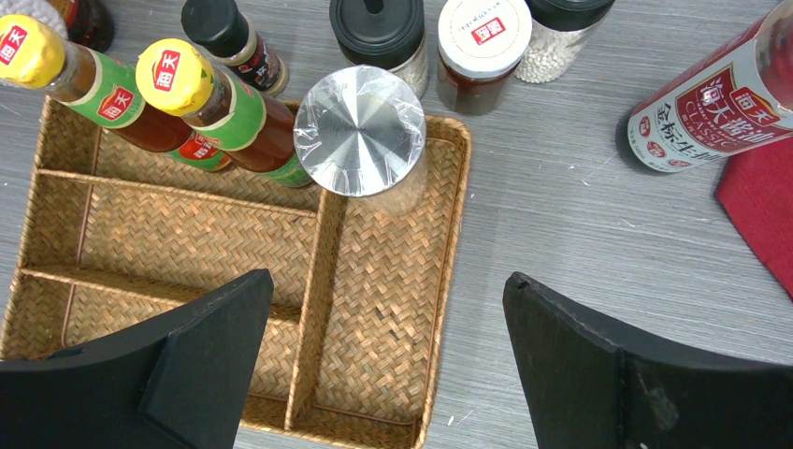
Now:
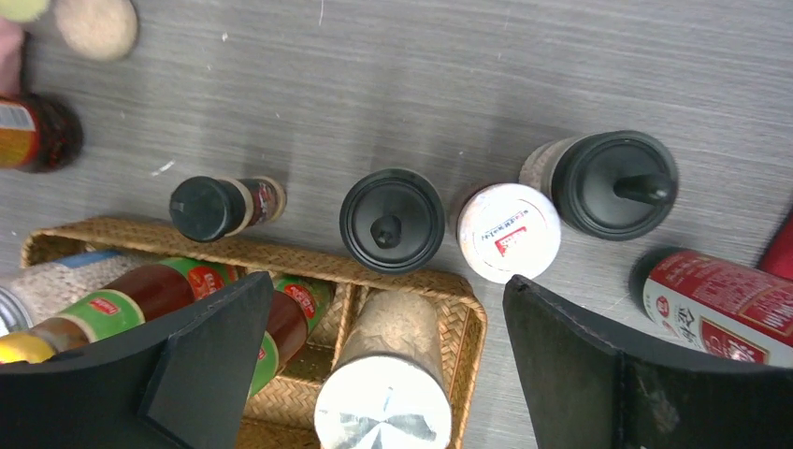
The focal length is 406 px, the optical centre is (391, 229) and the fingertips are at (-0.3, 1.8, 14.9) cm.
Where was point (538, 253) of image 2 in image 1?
[510, 43]
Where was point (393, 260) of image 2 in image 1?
[377, 41]
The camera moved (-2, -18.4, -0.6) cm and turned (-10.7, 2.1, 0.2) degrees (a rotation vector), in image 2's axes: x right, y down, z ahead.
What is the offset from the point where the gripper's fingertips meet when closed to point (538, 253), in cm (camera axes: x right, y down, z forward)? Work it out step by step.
Same point in image 1: (510, 43)
Lens distortion: small
With the camera's turn undone = (510, 43) rotated by (10.7, -2.1, -0.2) degrees = (506, -56)
Shift in y = -56 − 253 = -309 px
Pixels from centre = -56 − 229 = -285 px
Depth = (focal length × move down − pixels from centre × move ahead) ÷ shift = (406 × (-18.4) − (-285) × (-0.6)) ÷ (-309) = (-7470.4 − 171) ÷ (-309) = -7641.4 ÷ (-309) = 24.7 cm
Right of the camera = (x − centre x) × depth ÷ focal length = (538 − 391) × 24.7 ÷ 406 = 8.9 cm
Down from the camera = (y − centre y) × depth ÷ focal length = (253 − 229) × 24.7 ÷ 406 = 1.5 cm
Offset = (right, down, depth) − fingertips = (8.9, 1.5, 24.7) − (-0.3, 1.8, 14.9) = (9.2, -0.3, 9.8) cm
Between the fingers? no
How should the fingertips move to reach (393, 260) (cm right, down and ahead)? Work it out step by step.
Same point in image 1: (377, 41)
Lens distortion: small
With the camera's turn undone = (377, 41) rotated by (10.7, -2.1, -0.2) degrees = (359, -62)
Shift in y = -62 − 260 = -322 px
Pixels from centre = -62 − 229 = -291 px
Depth = (focal length × move down − pixels from centre × move ahead) ÷ shift = (406 × (-18.4) − (-291) × (-0.6)) ÷ (-322) = (-7470.4 − 174.6) ÷ (-322) = -7645 ÷ (-322) = 23.7 cm
Right of the camera = (x − centre x) × depth ÷ focal length = (393 − 391) × 23.7 ÷ 406 = 0.1 cm
Down from the camera = (y − centre y) × depth ÷ focal length = (260 − 229) × 23.7 ÷ 406 = 1.8 cm
Offset = (right, down, depth) − fingertips = (0.1, 1.8, 23.7) − (-0.3, 1.8, 14.9) = (0.4, 0.0, 8.8) cm
Between the fingers? no
